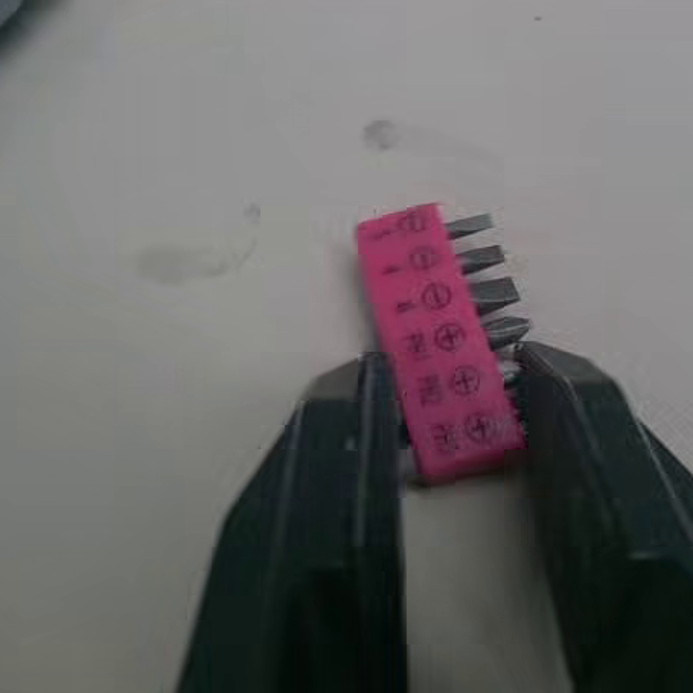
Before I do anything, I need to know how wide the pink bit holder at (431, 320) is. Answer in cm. approximately 1.5 centimetres
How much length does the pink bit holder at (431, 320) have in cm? approximately 4.7 centimetres
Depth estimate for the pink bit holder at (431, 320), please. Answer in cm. approximately 9.7 centimetres
